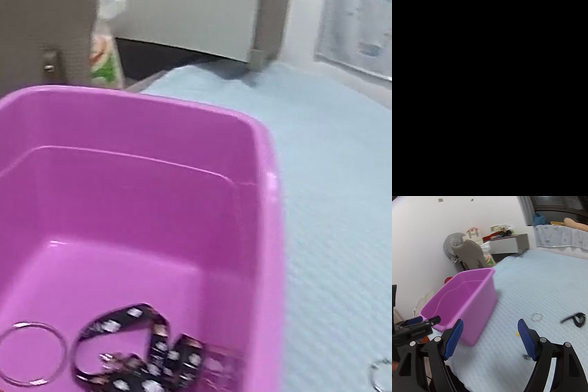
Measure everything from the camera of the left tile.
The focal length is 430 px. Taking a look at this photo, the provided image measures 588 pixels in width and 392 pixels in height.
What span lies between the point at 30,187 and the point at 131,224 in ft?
0.39

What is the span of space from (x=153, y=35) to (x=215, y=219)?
78.5 cm

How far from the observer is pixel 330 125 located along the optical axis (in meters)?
0.96

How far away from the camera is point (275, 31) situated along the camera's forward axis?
46.25 inches

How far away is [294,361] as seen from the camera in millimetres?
398

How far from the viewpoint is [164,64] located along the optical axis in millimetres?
1143

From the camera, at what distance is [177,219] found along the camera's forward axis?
456 millimetres

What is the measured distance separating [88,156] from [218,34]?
707 millimetres

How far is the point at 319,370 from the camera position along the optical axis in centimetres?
39.3

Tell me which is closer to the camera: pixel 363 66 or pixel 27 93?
pixel 27 93

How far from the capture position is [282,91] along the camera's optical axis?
43.29 inches

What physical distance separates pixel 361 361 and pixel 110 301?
0.28m

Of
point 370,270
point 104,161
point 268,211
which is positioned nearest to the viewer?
point 268,211

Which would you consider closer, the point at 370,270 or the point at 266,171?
the point at 266,171

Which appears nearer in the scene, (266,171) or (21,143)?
(266,171)

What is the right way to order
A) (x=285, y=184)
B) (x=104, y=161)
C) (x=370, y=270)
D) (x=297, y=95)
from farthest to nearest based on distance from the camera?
(x=297, y=95), (x=285, y=184), (x=370, y=270), (x=104, y=161)

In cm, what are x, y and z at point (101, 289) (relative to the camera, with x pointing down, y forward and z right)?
(9.8, 42.9, -9.9)

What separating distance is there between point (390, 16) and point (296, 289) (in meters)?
1.11

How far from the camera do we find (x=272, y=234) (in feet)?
0.82

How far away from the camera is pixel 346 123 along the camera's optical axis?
99.8 cm

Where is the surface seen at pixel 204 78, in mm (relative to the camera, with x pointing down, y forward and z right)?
(-300, 1054, 30)

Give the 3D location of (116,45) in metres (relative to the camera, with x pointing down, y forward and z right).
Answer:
(-0.430, 1.128, -0.198)

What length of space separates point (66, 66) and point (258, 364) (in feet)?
2.77
